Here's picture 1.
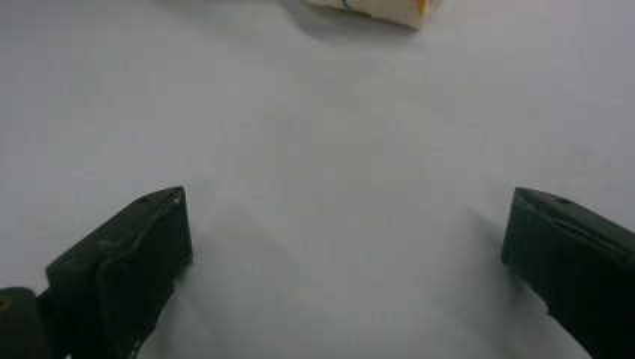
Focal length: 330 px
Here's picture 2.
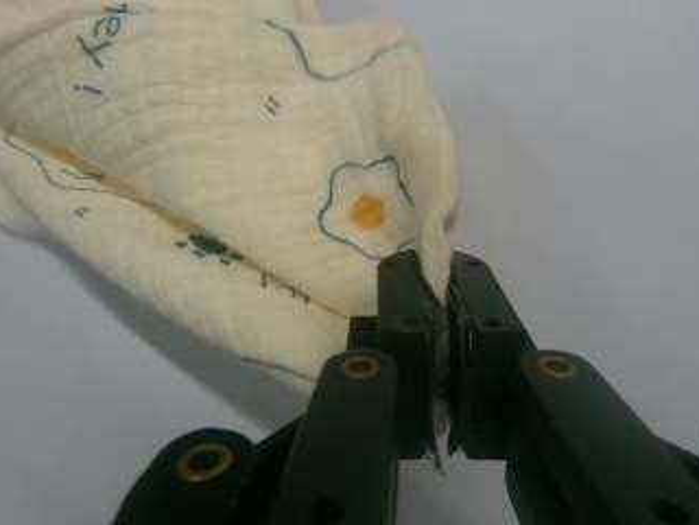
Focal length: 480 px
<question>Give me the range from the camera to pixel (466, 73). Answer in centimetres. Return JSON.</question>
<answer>{"value_cm": 18.6}</answer>
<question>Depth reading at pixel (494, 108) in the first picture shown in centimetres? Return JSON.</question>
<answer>{"value_cm": 12.4}</answer>
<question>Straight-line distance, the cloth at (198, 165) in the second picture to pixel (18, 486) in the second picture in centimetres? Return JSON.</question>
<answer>{"value_cm": 10.7}</answer>
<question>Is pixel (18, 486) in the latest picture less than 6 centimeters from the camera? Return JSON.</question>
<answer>{"value": false}</answer>
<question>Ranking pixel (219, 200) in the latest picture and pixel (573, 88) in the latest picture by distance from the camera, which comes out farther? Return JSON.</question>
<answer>{"value": "pixel (573, 88) in the latest picture"}</answer>
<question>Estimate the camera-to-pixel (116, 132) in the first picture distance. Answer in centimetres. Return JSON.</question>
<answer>{"value_cm": 11.8}</answer>
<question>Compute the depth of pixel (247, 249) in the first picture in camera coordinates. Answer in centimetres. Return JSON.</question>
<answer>{"value_cm": 10.0}</answer>
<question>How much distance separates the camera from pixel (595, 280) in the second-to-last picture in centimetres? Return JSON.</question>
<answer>{"value_cm": 6.1}</answer>
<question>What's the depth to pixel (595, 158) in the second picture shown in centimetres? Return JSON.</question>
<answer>{"value_cm": 16.1}</answer>
